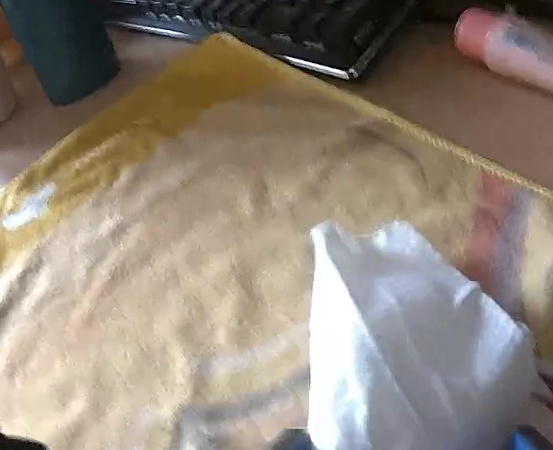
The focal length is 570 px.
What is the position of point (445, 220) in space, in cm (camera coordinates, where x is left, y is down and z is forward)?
(-6.4, -0.2, 21.3)

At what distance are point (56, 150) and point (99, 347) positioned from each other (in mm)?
172

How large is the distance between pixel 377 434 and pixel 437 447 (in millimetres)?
14

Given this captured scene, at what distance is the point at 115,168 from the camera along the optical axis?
1.022 ft

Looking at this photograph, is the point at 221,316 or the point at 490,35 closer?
the point at 221,316

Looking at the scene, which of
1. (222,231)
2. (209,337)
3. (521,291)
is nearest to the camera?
(521,291)

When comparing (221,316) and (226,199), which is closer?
(221,316)

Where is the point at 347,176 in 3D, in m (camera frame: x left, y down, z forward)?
(-0.030, -0.021, 0.247)

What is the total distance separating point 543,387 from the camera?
0.15m

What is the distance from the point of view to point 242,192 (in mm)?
260

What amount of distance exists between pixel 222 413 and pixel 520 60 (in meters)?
0.20

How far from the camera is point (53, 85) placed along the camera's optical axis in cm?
39.2

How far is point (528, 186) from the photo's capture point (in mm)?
213

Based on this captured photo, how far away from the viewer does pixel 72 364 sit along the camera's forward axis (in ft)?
0.72

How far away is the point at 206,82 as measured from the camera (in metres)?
0.34

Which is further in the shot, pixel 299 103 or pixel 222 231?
pixel 299 103

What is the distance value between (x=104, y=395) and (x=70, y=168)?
6.62 inches

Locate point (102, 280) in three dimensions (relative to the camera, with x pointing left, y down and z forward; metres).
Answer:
(0.079, 0.023, 0.250)

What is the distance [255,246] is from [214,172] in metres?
0.06

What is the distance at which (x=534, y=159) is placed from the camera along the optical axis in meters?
0.22

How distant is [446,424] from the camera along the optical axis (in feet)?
0.38

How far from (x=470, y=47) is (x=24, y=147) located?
0.978 feet

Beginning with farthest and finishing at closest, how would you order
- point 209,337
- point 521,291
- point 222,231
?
point 222,231 > point 209,337 > point 521,291
